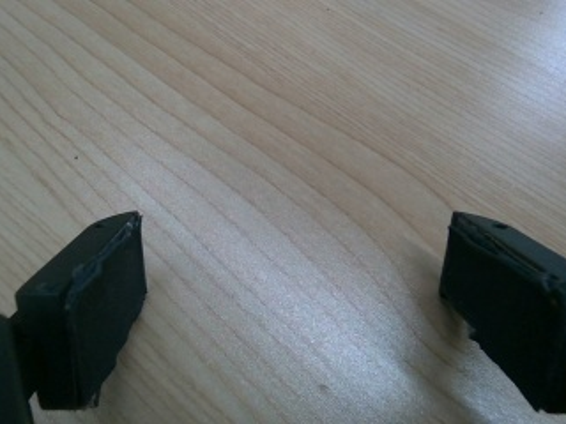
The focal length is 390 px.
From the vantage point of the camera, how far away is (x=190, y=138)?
0.414ft

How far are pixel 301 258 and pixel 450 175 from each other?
5.5 centimetres

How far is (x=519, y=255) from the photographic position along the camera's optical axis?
0.072m

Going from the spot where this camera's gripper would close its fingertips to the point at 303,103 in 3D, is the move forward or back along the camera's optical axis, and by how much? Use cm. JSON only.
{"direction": "forward", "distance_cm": 2.3}

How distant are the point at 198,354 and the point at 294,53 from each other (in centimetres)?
11.3

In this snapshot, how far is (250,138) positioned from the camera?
12.7 cm

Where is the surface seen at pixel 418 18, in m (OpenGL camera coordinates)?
(0.055, 0.080, -0.161)

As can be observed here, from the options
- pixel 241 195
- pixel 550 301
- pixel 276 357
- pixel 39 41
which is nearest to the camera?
pixel 550 301

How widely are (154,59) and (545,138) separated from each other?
141 mm

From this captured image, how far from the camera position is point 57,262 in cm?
5.9

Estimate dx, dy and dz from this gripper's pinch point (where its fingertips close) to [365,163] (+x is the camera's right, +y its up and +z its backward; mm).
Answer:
(24, 24, -11)

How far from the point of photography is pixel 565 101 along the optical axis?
0.141m

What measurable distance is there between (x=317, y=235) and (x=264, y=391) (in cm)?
4.4

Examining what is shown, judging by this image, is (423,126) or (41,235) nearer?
(41,235)

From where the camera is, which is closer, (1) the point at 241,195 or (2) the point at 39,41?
(1) the point at 241,195

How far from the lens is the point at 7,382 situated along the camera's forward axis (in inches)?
1.66

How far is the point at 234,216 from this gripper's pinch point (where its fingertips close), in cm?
1.8

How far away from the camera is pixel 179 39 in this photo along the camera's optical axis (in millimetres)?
150

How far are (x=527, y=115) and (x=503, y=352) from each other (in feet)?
0.317

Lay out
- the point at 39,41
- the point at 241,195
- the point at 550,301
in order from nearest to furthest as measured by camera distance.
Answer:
the point at 550,301
the point at 241,195
the point at 39,41

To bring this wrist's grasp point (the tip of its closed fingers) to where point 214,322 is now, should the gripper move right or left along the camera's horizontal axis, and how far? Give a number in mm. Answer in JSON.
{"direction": "left", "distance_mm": 19}

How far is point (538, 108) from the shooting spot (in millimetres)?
139

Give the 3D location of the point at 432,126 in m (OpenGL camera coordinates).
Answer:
(0.050, 0.029, -0.133)

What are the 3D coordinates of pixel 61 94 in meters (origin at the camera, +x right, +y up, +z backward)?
(-0.081, 0.043, -0.134)

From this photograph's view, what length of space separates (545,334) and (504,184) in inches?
2.78

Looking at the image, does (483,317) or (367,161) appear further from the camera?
(367,161)

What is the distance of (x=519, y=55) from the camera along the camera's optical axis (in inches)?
5.97
